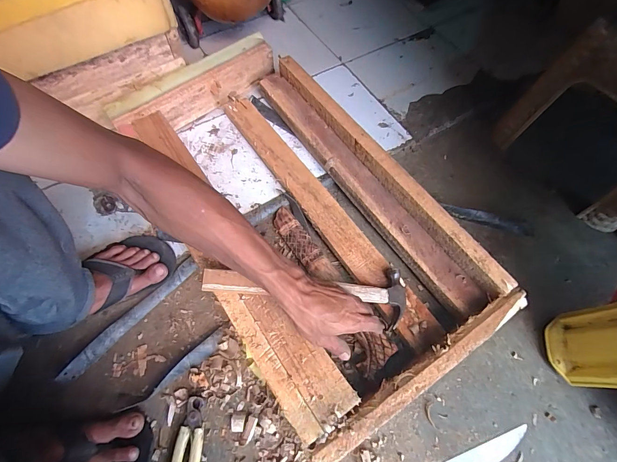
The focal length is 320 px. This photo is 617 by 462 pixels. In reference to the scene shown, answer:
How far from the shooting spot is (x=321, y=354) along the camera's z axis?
460 millimetres

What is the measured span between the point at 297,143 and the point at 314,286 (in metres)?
0.40

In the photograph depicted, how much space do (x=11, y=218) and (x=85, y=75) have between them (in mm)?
501

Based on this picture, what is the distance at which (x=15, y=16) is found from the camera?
48.2 cm

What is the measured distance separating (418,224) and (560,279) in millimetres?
276

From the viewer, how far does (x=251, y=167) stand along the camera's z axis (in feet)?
2.24

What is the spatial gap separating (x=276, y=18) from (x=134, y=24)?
42.8 centimetres

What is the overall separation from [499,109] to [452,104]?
0.11 meters

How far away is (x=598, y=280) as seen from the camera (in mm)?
596

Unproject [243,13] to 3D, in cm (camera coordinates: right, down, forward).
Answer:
(-15.3, -50.4, 74.2)

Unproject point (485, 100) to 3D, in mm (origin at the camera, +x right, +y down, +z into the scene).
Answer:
(416, -308, 779)

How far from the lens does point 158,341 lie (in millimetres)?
536

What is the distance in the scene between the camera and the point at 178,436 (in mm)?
464

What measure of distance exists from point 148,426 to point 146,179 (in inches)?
15.28

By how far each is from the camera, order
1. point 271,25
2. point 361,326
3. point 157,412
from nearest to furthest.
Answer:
point 361,326, point 157,412, point 271,25

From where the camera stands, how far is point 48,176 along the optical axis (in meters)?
0.26

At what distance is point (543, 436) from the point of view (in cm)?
48.8

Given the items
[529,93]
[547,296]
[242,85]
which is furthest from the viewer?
[242,85]

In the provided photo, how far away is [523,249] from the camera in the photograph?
623mm

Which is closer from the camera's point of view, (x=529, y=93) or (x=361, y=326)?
(x=361, y=326)

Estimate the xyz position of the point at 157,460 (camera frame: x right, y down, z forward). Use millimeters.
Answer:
(-225, 340, 461)

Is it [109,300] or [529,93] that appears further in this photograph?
[529,93]

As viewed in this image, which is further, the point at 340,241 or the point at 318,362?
the point at 340,241
